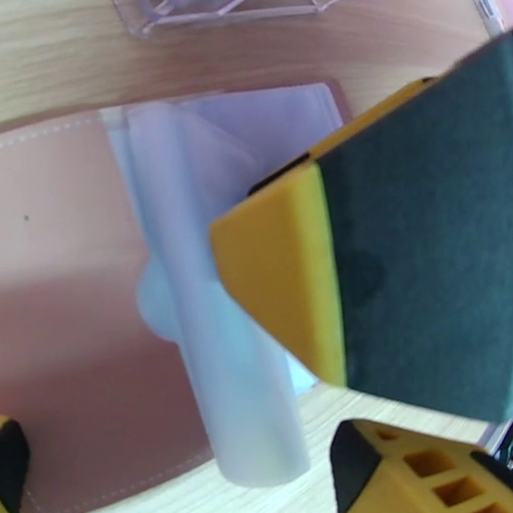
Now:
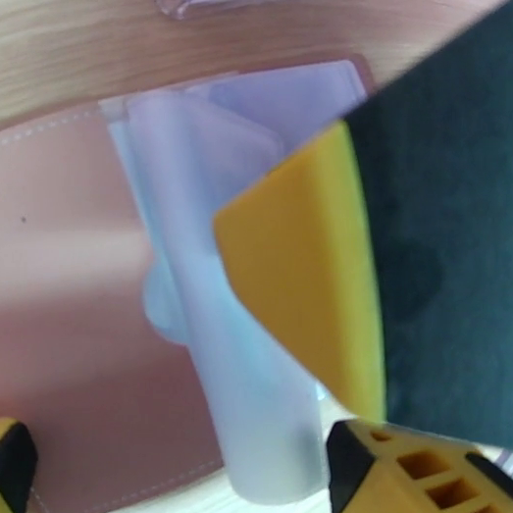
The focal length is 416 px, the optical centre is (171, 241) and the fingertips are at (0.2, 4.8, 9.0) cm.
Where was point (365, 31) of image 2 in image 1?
[330, 52]
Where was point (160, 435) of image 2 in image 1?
[147, 430]
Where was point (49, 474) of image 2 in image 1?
[42, 470]
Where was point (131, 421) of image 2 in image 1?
[118, 417]
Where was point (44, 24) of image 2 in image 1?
[16, 38]
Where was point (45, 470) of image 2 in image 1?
[38, 466]
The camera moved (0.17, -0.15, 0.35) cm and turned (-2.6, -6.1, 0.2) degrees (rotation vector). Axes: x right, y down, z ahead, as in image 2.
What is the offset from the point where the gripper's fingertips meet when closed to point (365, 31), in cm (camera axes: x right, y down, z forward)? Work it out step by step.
In image 1: (330, 52)
Lens distortion: too large to triangulate
Estimated depth ≈ 13.6 cm
Right of the camera ≈ 7.8 cm
Down from the camera ≈ -8.4 cm
From the fingertips = (right, down, depth) − fingertips = (7.8, -8.4, 13.6) − (0.2, 4.8, 9.0) = (7.6, -13.2, 4.6) cm
Would the fingertips close on that exact spot? no
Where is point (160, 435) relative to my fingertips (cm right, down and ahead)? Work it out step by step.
In image 1: (147, 430)
Lens distortion: too large to triangulate
Estimated depth ≈ 10.6 cm
Right of the camera ≈ -0.3 cm
Down from the camera ≈ 5.4 cm
From the fingertips = (right, down, depth) − fingertips = (-0.3, 5.4, 10.6) − (0.2, 4.8, 9.0) = (-0.5, 0.6, 1.6) cm
Would the fingertips close on that exact spot? maybe
